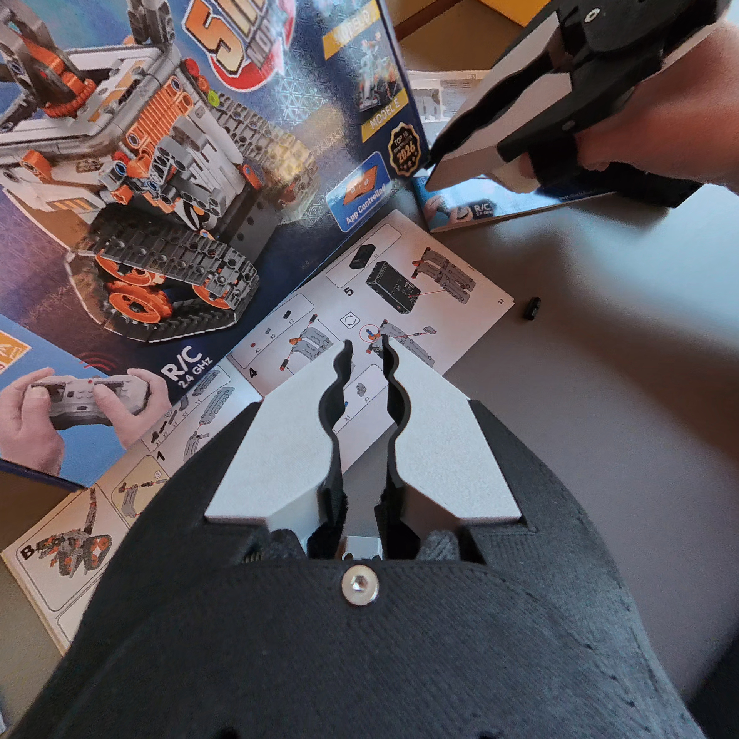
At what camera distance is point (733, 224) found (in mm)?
246

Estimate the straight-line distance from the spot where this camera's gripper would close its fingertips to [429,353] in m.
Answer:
0.085

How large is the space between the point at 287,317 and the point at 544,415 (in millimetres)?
194

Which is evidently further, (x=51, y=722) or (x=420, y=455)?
(x=420, y=455)

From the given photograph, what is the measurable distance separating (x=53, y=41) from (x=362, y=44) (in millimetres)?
129

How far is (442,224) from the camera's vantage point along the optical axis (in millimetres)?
251

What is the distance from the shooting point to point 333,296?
23.9cm

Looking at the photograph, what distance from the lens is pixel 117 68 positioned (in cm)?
11.8

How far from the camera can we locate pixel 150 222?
0.468ft

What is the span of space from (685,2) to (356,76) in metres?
0.138

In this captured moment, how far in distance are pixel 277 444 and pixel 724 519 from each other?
0.273 m

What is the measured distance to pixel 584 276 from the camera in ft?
0.784

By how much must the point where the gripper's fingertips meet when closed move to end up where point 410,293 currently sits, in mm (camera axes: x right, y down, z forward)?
(32, -44, 87)

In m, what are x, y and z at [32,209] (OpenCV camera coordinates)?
(-0.130, -0.062, 0.120)

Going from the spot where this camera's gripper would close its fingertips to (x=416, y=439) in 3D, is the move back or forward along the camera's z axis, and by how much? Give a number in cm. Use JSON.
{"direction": "back", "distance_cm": 7.1}

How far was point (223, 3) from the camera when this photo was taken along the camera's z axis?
127mm

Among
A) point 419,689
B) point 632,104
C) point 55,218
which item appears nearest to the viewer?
point 419,689

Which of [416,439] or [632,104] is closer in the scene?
[416,439]

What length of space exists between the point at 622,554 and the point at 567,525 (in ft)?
0.607

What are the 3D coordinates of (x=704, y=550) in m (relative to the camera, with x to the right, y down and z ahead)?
(0.200, 0.108, 0.185)

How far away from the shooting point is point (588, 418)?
209mm

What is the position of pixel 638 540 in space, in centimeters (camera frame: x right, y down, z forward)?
(16.3, 10.4, 18.8)

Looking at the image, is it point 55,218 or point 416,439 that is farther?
point 55,218

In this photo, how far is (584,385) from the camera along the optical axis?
0.708ft

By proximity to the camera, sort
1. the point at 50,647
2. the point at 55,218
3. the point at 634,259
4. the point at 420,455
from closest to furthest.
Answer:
the point at 420,455 < the point at 55,218 < the point at 50,647 < the point at 634,259

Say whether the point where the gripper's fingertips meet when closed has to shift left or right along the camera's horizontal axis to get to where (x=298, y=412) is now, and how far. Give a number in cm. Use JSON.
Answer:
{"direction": "left", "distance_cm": 2.0}

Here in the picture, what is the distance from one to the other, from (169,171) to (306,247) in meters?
0.075
